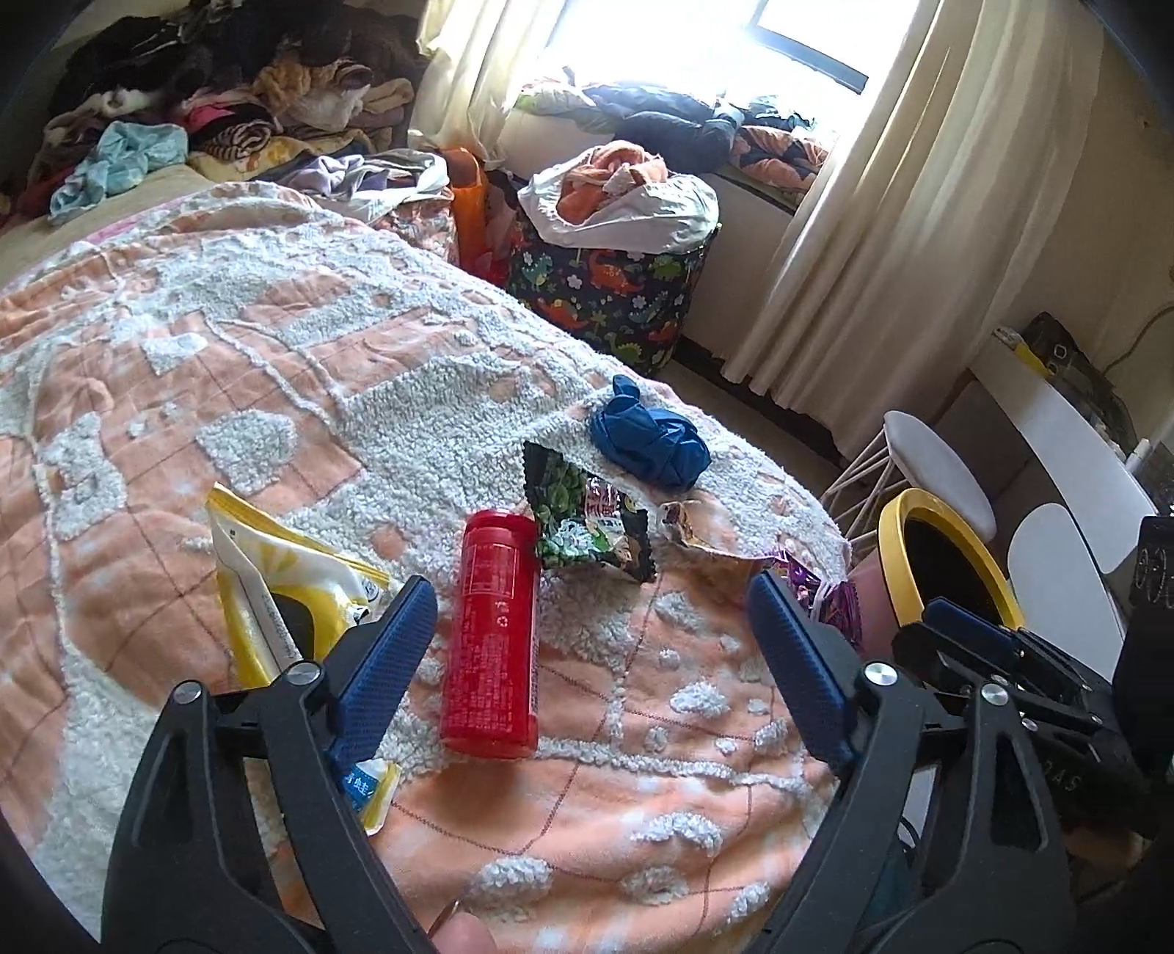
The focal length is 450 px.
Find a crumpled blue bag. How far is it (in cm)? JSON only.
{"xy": [646, 441], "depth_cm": 25.4}
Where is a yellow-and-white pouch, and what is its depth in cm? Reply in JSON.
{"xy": [287, 588], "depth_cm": 11.7}
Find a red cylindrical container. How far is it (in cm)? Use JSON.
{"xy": [492, 639], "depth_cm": 13.6}
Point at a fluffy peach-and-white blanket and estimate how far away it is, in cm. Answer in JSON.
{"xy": [221, 353], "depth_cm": 20.0}
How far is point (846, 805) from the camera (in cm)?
3.9
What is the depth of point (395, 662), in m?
0.085
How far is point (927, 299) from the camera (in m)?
0.918
